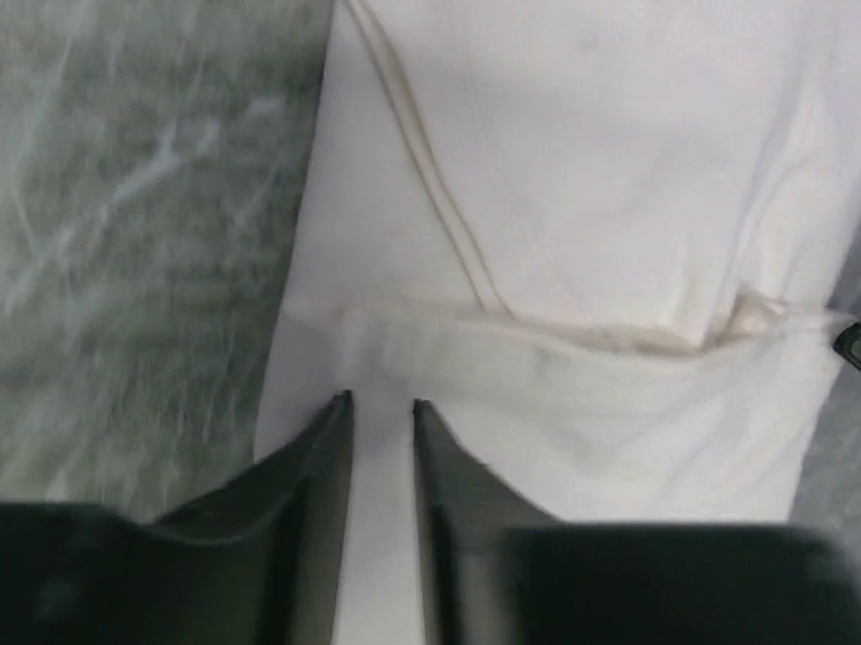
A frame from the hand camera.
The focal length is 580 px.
Q: The large cream cloth t-shirt at x=588, y=192, left of the hand or right of it?
A: Right.
Q: how far forward must the claw go to be level with the large cream cloth t-shirt at x=588, y=192
No need to be exact.
A: 64 millimeters.
